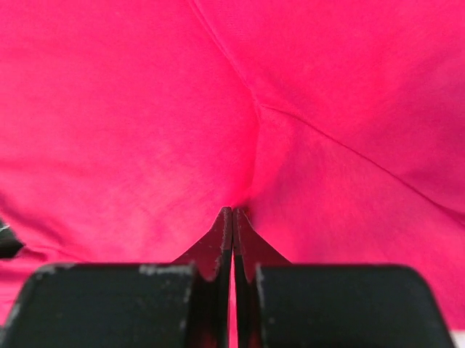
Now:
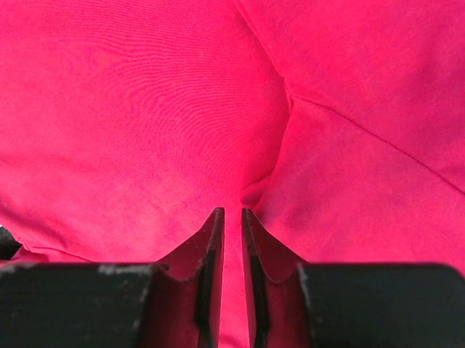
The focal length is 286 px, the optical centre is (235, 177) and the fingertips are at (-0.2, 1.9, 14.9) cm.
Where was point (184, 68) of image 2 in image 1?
[166, 84]
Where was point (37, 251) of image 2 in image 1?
[37, 250]
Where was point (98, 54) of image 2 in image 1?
[94, 72]
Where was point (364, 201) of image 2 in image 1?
[334, 205]
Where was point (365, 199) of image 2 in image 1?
[335, 203]
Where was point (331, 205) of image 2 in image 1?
[304, 208]
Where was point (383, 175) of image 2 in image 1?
[348, 179]
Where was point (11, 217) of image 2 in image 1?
[15, 218]
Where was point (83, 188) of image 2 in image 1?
[79, 191]
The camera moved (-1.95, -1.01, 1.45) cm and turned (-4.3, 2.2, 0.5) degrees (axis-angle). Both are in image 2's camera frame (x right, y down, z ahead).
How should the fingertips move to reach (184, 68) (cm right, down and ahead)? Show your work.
In image 1: (166, 84)
Lens distortion: small
Corrected for the turn = (166, 84) rotated by (4.3, -2.2, -0.5) degrees = (151, 59)
Shift in x = 151 - 184 = -33 px
Pixels from centre = 151 - 235 = -84 px
Depth = (focal length * move right - pixels from centre * move ahead) / shift = (286 * (-1.95) - (-84) * 1.45) / (-33) = (-557.7 - (-121.8)) / (-33) = -435.9 / (-33) = 13.2 cm
Right of the camera = (x - centre x) * depth / focal length = (184 - 235) * 13.2 / 286 = -2.4 cm
Down from the camera = (y - centre y) * depth / focal length = (68 - 177) * 13.2 / 286 = -5.0 cm
From the fingertips = (right, down, depth) - fingertips = (-2.4, -5.0, 13.2) - (-0.2, 1.9, 14.9) = (-2.2, -6.9, -1.7) cm
Between the fingers? no
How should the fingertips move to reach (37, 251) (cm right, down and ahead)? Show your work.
In image 1: (37, 250)
Lens distortion: small
Corrected for the turn = (37, 250) rotated by (4.3, -2.2, -0.5) degrees = (24, 231)
Shift in y = 231 - 251 = -20 px
Pixels from centre = 231 - 177 = 54 px
Depth = (focal length * move down - pixels from centre * move ahead) / shift = (286 * (-1.01) - 54 * 1.45) / (-20) = (-288.86 - 78.3) / (-20) = -367.16 / (-20) = 18.4 cm
Right of the camera: about -13.0 cm
Down from the camera: about 4.9 cm
From the fingertips = (right, down, depth) - fingertips = (-13.0, 4.9, 18.4) - (-0.2, 1.9, 14.9) = (-12.8, 3.0, 3.5) cm
Between the fingers? no
